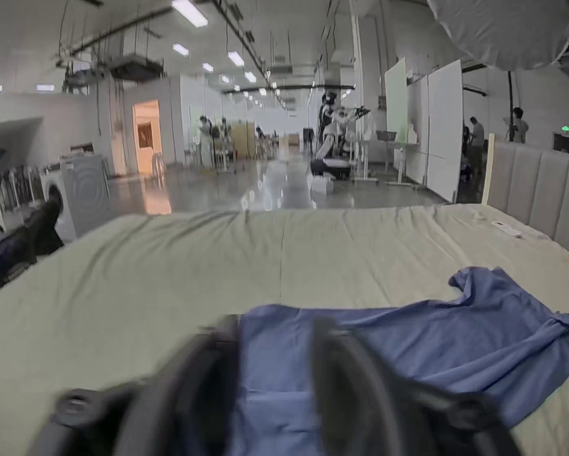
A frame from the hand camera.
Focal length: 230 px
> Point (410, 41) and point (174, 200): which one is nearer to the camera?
Point (174, 200).
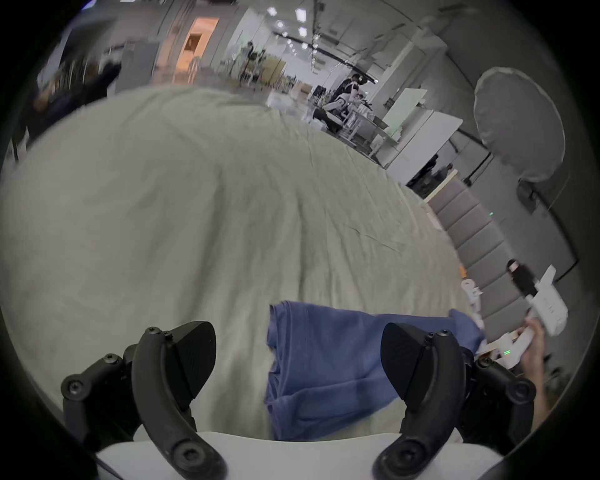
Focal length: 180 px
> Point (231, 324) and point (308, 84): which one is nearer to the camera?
Point (231, 324).
